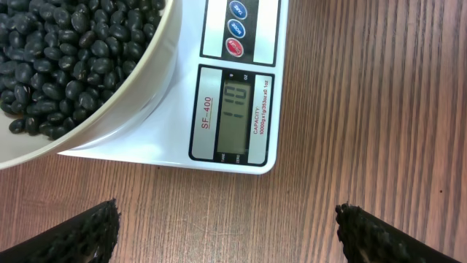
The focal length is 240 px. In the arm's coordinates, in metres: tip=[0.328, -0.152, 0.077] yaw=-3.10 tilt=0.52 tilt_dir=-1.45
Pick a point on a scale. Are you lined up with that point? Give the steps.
Scale: pixel (209, 128)
Spot straight below the gripper: (238, 183)
Error right in the image: about -0.019 m
Error up in the image: about 0.041 m
Image right, in the arm's axes = (cos(yaw), sin(yaw)) = (cos(-3.10), sin(-3.10)) = (-0.999, -0.042)
Image up, in the arm's axes = (-sin(yaw), cos(yaw)) = (0.042, -0.999)
Move = error right * image right + error up * image up = -0.019 * (-0.999, -0.042) + 0.041 * (0.042, -0.999) = (0.021, -0.040) m
New position = tip + move = (0.328, -0.152) + (0.021, -0.040) = (0.349, -0.192) m
Length of the move = sqrt(0.021^2 + (-0.040)^2) = 0.045 m
Lined up (within 0.02 m)? 0.045 >= 0.02, so no
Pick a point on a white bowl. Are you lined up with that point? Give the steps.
White bowl: pixel (143, 88)
Spot straight below the gripper: (238, 183)
Error right in the image: about -0.038 m
Error up in the image: about 0.053 m
Image right, in the arm's axes = (cos(yaw), sin(yaw)) = (cos(-3.10), sin(-3.10)) = (-0.999, -0.042)
Image up, in the arm's axes = (-sin(yaw), cos(yaw)) = (0.042, -0.999)
Move = error right * image right + error up * image up = -0.038 * (-0.999, -0.042) + 0.053 * (0.042, -0.999) = (0.040, -0.051) m
New position = tip + move = (0.328, -0.152) + (0.040, -0.051) = (0.368, -0.203) m
Length of the move = sqrt(0.040^2 + (-0.051)^2) = 0.065 m
Lined up (within 0.02 m)? 0.065 >= 0.02, so no
